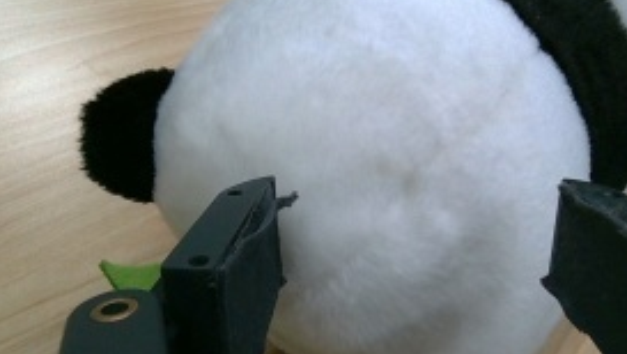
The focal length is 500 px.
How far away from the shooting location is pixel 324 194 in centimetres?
12.0

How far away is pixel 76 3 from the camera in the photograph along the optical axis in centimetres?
30.1

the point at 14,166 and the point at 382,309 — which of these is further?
the point at 14,166

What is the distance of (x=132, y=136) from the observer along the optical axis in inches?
5.70

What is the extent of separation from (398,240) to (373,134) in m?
0.026

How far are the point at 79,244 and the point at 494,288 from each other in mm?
148

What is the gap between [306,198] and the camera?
122 mm

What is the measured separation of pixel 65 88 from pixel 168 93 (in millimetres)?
132

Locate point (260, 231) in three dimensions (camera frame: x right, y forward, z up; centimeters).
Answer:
(-0.9, 8.7, -0.9)

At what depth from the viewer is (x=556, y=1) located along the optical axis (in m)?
0.145

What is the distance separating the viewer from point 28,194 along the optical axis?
202 mm

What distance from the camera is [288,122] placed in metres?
0.122

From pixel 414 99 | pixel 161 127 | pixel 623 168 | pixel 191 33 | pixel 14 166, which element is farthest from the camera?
pixel 191 33

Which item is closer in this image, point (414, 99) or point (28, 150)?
point (414, 99)

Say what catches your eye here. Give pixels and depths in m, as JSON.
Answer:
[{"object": "round white rump", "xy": [386, 182], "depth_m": 0.118}]

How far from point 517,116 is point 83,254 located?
155 millimetres

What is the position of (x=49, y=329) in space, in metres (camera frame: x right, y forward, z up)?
(-0.084, 0.166, -0.049)

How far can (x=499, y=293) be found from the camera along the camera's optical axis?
0.124 m
